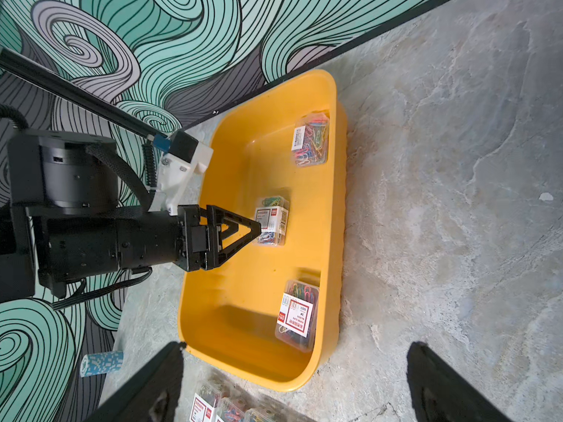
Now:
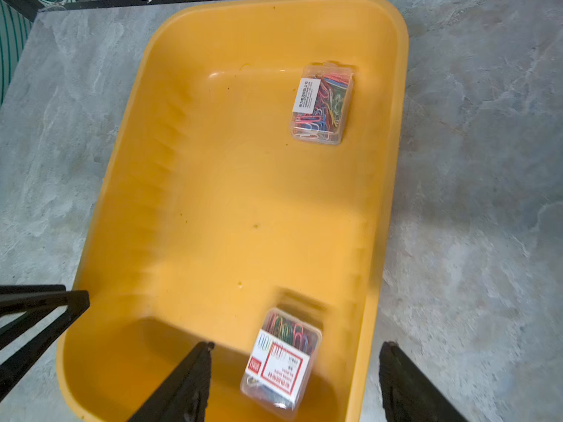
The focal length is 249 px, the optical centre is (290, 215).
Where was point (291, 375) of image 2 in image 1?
[303, 318]
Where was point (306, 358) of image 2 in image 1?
[310, 305]
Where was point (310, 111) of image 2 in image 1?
[301, 147]
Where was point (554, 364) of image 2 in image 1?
[505, 284]
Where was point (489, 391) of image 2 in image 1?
[453, 315]
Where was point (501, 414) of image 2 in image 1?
[466, 332]
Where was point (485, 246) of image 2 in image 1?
[435, 203]
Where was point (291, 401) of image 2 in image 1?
[304, 336]
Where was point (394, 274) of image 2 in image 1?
[372, 240]
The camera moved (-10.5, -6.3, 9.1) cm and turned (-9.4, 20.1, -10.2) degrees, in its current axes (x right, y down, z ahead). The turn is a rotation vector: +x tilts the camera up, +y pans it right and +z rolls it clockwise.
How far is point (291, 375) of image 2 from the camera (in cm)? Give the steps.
In image 1: (303, 318)
Lens distortion: small, but non-square pixels can throw off triangulation
Estimated depth ≈ 20.2 cm
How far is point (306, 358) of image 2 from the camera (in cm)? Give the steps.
In image 1: (310, 305)
Lens distortion: small, but non-square pixels can throw off triangulation
Estimated depth ≈ 20.2 cm
